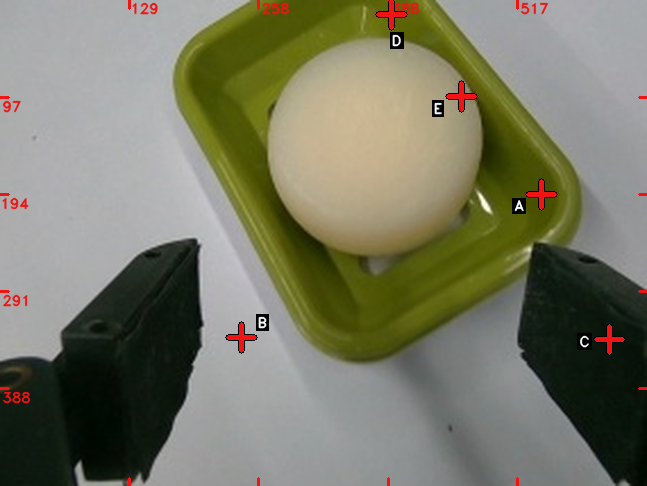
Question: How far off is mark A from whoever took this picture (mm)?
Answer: 152 mm, roughly.

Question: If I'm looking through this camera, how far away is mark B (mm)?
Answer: Maybe 183 mm.

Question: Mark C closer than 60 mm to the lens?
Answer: No

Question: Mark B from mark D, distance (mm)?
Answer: It's about 132 mm.

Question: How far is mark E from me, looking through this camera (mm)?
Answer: Looks like 146 mm.

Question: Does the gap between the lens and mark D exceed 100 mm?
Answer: Yes

